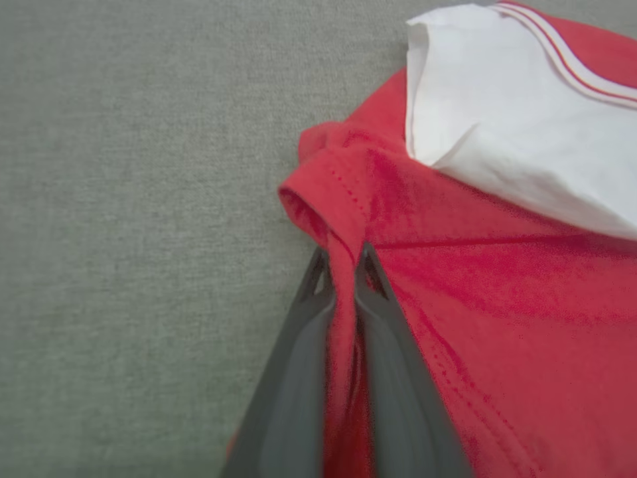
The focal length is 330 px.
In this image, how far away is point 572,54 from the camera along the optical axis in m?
0.145

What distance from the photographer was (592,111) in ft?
0.425

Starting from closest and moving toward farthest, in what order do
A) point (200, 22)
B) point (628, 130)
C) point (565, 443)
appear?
1. point (565, 443)
2. point (628, 130)
3. point (200, 22)

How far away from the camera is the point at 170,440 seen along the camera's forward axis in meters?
0.098

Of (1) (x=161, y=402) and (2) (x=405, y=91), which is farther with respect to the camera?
(2) (x=405, y=91)

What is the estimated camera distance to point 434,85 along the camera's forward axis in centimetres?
13.4

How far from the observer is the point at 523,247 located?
11.7 cm

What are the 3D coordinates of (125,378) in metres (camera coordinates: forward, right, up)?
(0.103, -0.058, -0.042)

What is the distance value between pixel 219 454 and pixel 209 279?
0.171 ft

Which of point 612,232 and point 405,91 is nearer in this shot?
point 612,232

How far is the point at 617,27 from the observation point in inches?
7.16

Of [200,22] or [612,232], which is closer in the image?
[612,232]

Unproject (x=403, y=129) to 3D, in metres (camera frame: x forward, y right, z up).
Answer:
(0.132, 0.036, 0.046)

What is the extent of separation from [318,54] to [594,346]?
6.73 inches

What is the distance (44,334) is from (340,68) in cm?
15.5

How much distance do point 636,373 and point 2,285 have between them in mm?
219

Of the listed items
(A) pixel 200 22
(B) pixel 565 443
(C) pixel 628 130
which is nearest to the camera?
(B) pixel 565 443

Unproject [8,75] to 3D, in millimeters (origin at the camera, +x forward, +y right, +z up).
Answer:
(147, -138, 73)

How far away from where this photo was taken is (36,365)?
10.4 cm

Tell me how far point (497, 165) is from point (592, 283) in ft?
0.206

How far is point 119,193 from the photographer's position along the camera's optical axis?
0.125 meters

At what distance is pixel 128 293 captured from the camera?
0.112 metres

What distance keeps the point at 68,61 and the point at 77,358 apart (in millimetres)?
133
